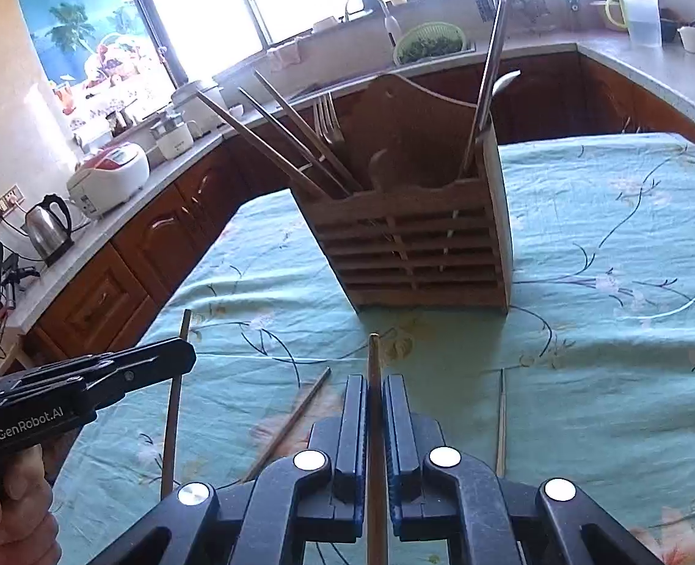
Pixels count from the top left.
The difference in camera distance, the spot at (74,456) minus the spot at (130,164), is -28.2 inches.
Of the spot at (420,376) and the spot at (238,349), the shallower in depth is the spot at (420,376).
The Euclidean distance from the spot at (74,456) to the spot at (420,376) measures 13.8 inches.
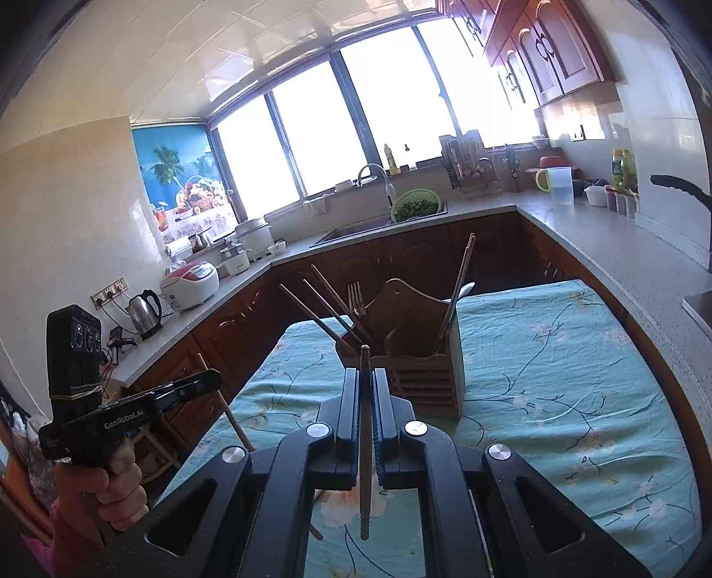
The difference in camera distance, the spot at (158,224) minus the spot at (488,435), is 40.2 inches.
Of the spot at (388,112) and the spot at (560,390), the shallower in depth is the spot at (560,390).
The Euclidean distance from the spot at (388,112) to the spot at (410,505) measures 77.0 inches.
